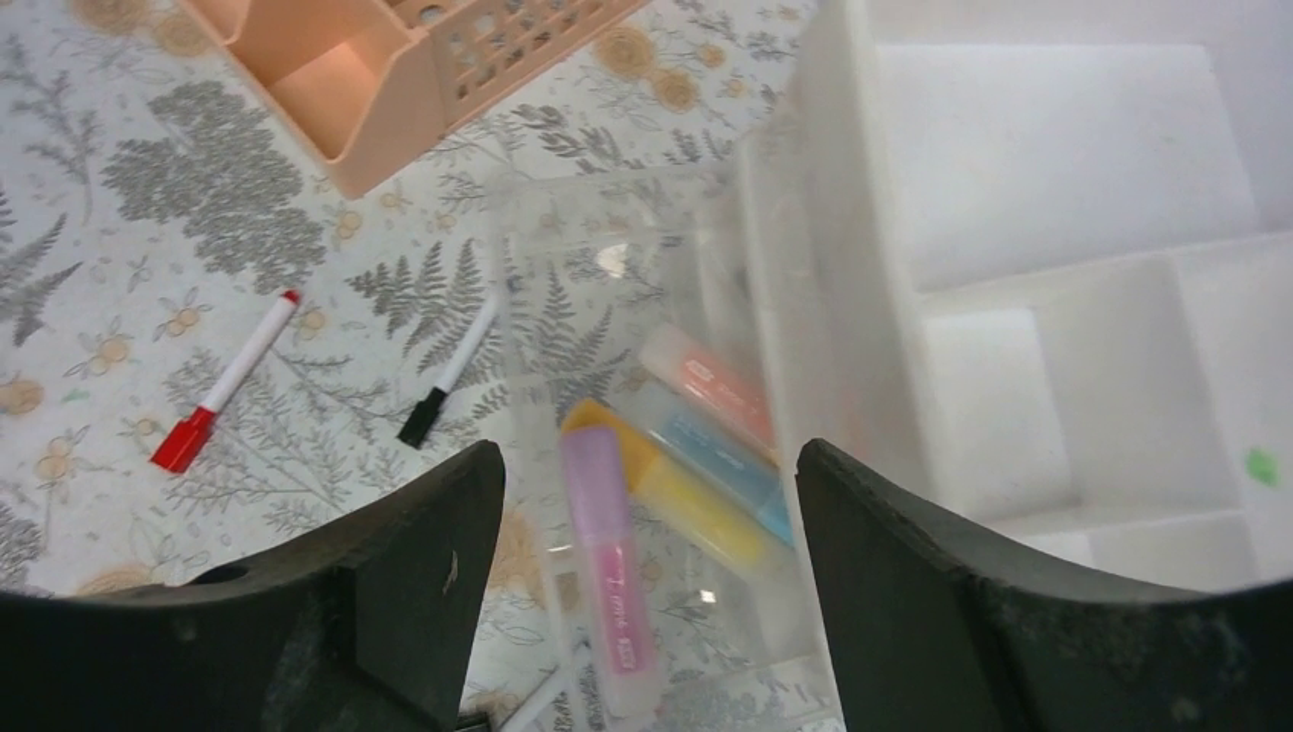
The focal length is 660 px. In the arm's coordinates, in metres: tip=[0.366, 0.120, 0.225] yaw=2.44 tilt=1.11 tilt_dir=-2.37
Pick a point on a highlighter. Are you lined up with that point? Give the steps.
Highlighter: at (621, 633)
Where the gripper would land, going straight down: (596, 483)
Gap right in the image: about 0.012 m
Gap up in the image: about -0.058 m
Image right, in the arm's axes = (cos(yaw), sin(yaw)) = (cos(2.44), sin(2.44)) = (-0.764, 0.645)
Image up, in the arm's axes = (-sin(yaw), cos(yaw)) = (-0.645, -0.764)
Move = gap right * image right + gap up * image up = 0.012 * (-0.764, 0.645) + (-0.058) * (-0.645, -0.764) = (0.028, 0.052) m
Target = tip + move = (0.366, 0.120) + (0.028, 0.052) = (0.394, 0.172) m
Length of the move = sqrt(0.028^2 + 0.052^2) = 0.059 m
Lined up (within 0.02 m)? 0.059 >= 0.02, so no
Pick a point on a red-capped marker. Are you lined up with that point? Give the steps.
Red-capped marker: at (182, 446)
Where the gripper would land, going straight down: (596, 483)
Gap right in the image: about -0.194 m
Gap up in the image: about 0.021 m
Image right, in the arm's axes = (cos(yaw), sin(yaw)) = (cos(2.44), sin(2.44)) = (-0.764, 0.645)
Image up, in the arm's axes = (-sin(yaw), cos(yaw)) = (-0.645, -0.764)
Move = gap right * image right + gap up * image up = -0.194 * (-0.764, 0.645) + 0.021 * (-0.645, -0.764) = (0.135, -0.141) m
Target = tip + move = (0.366, 0.120) + (0.135, -0.141) = (0.501, -0.021) m
Length of the move = sqrt(0.135^2 + (-0.141)^2) = 0.195 m
Lined up (within 0.02 m)? 0.195 >= 0.02, so no
